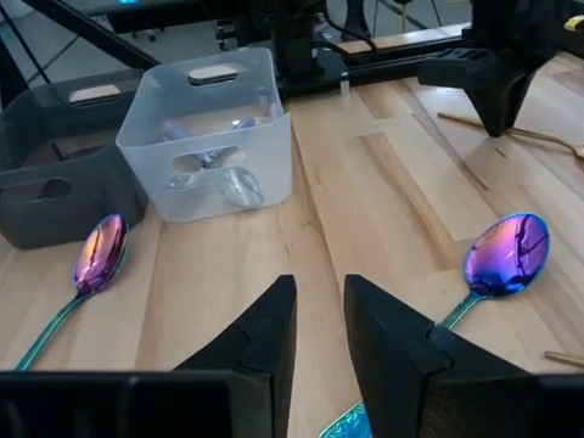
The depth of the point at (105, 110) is 19 inches.
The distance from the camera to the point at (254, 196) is 14 inches.
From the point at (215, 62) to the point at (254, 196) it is 8 inches.
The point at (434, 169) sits 15 inches from the camera.
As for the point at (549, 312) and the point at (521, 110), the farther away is the point at (521, 110).
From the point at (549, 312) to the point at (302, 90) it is 15 inches.
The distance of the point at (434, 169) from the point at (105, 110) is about 15 inches.
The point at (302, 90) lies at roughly 20 inches from the camera.
